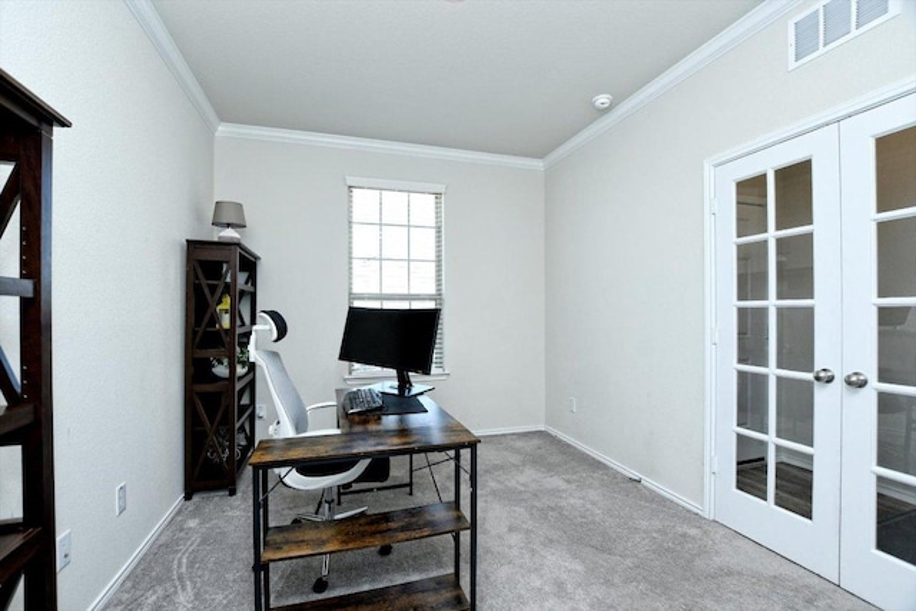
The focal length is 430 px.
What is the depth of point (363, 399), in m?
2.40
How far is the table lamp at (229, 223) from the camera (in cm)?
326.6
